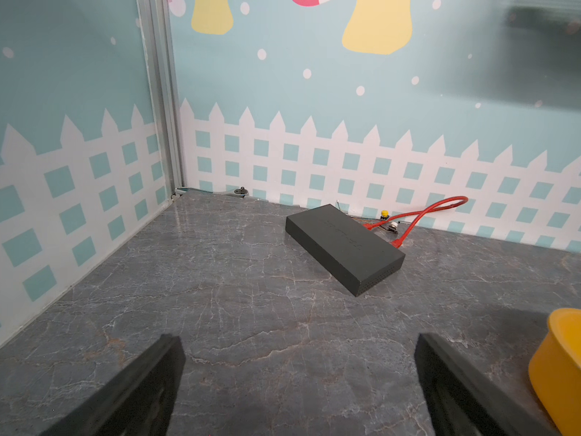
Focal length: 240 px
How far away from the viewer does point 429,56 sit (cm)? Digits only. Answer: 38.0
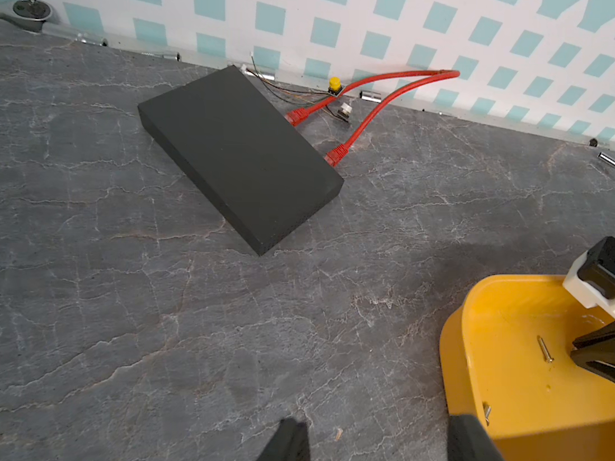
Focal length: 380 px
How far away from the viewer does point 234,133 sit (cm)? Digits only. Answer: 35.1
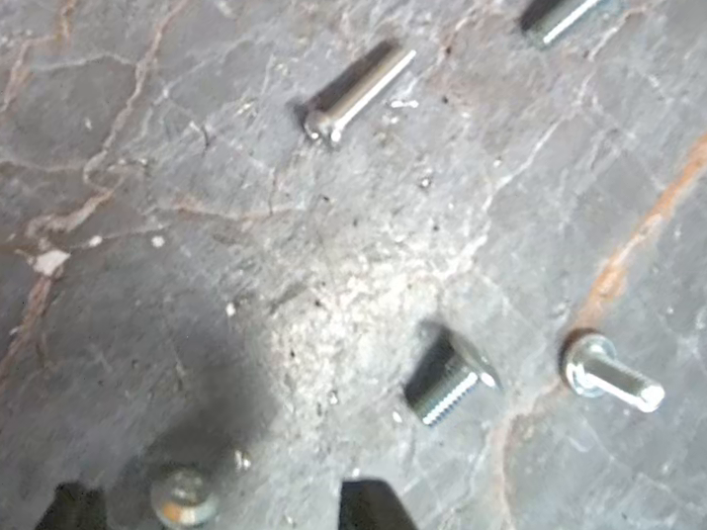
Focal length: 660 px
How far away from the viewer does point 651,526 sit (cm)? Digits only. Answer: 16.3
